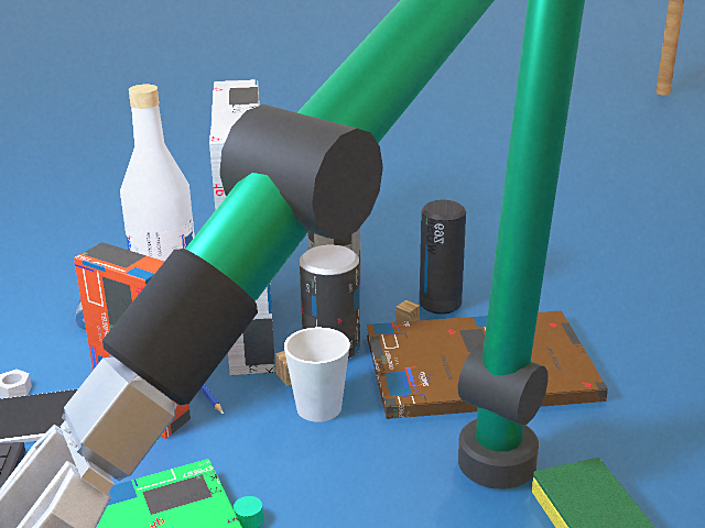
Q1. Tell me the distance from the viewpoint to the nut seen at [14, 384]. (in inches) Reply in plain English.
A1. The photo places the nut seen at [14, 384] at a depth of 41 in.

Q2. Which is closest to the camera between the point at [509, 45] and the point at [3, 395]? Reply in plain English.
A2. Looking at the point at [509, 45] and the point at [3, 395], the camera sits closer to the point at [3, 395].

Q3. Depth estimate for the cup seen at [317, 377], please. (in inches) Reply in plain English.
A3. From the lens, the cup seen at [317, 377] is about 38 in away.

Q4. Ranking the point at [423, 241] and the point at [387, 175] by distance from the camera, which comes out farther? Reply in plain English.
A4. As for the point at [423, 241] and the point at [387, 175], the farther away is the point at [387, 175].

